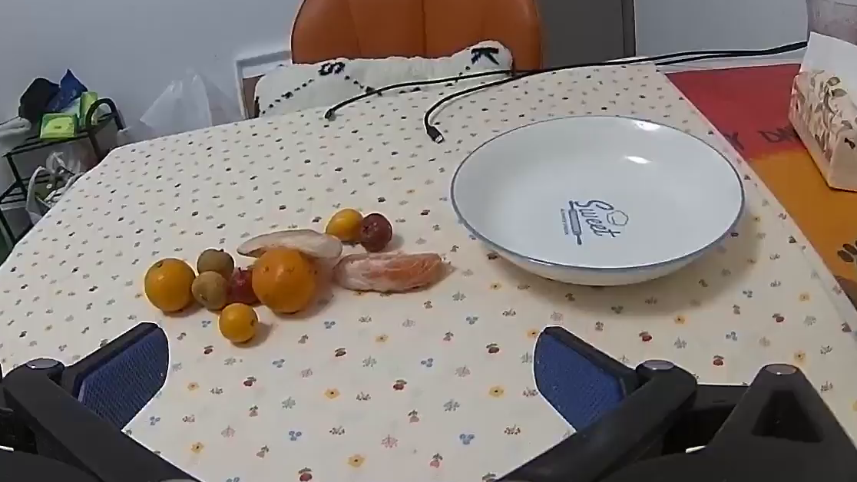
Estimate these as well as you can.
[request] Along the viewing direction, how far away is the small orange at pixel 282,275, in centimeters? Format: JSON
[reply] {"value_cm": 36.3}
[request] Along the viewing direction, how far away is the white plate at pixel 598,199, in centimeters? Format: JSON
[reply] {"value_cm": 40.6}
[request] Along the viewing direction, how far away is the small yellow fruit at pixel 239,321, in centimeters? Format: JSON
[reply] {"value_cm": 35.2}
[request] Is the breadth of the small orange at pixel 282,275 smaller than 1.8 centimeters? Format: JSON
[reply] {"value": false}
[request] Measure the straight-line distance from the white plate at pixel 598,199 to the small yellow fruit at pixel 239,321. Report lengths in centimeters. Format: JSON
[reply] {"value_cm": 27.4}
